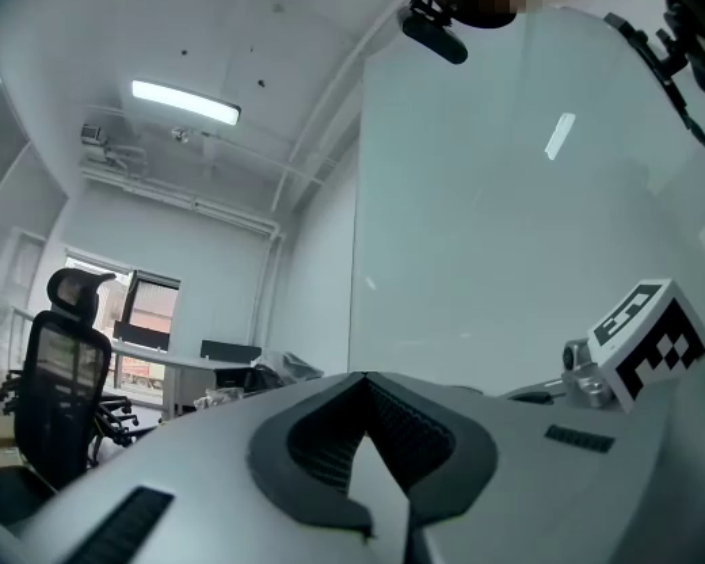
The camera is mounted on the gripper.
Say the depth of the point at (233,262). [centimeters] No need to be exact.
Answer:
Around 297 cm
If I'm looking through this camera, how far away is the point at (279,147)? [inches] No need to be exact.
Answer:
Around 99 in
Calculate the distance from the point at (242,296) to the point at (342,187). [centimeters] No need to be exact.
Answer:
Around 215 cm
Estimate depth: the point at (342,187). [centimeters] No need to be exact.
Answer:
Around 224 cm
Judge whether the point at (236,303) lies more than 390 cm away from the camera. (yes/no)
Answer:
No
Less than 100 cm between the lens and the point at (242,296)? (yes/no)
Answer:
No
